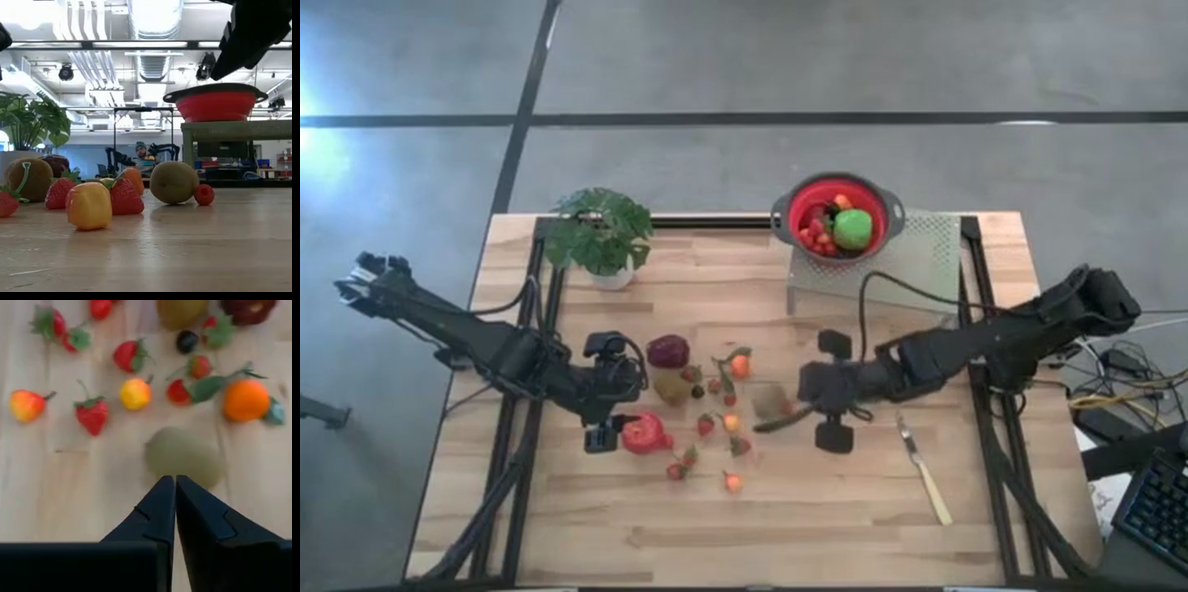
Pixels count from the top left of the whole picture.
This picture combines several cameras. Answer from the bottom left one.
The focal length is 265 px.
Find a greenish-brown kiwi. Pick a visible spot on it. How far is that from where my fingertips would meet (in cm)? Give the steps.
Where the fingertips would meet: at (179, 490), depth ≈ 10.9 cm
Greenish-brown kiwi: at (186, 458), depth ≈ 22.0 cm
Ahead = object depth − fingertip depth = 22.0 − 10.9 = 11.1 cm
Right of the fingertips ≈ 1.6 cm
Down from the fingertips ≈ -0.8 cm
Total distance = √(ahead² + right² + down²) = √(11.1² + 1.6² + (-0.8)²) = 11.2 cm
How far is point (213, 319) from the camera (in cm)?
28.8
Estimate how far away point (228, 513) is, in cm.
7.1
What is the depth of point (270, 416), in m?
0.28
